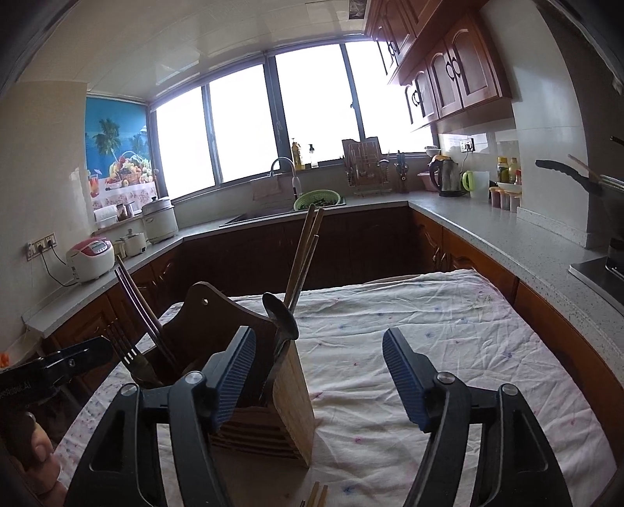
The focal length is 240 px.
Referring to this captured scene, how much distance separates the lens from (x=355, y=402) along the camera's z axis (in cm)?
25.0

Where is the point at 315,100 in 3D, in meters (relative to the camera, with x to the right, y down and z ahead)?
(-0.012, -1.405, 1.666)

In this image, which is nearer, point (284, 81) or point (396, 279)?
point (396, 279)

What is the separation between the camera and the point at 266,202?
181.5cm

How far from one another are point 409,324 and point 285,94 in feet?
6.857

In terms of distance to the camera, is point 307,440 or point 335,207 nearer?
point 307,440

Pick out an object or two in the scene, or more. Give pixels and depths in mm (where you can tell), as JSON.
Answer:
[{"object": "spoon", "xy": [281, 320], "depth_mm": 139}, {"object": "kettle", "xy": [447, 176], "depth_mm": 1169}, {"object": "fork", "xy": [125, 351]}, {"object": "wooden utensil holder", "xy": [293, 394], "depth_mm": 166}]

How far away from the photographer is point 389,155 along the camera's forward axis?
148.3 centimetres

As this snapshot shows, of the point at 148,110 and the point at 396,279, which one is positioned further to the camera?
the point at 148,110

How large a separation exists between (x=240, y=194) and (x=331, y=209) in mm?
943

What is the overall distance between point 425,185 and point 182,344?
1.737 m

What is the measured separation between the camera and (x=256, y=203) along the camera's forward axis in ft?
6.037

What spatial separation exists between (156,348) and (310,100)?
6.894 ft

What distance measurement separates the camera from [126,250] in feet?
3.764

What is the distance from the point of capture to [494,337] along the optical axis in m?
0.281

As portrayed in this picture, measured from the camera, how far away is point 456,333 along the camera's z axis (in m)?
0.317

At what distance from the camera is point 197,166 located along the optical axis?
194.6 centimetres

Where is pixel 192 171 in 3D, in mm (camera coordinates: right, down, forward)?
(-1199, -930, 1964)
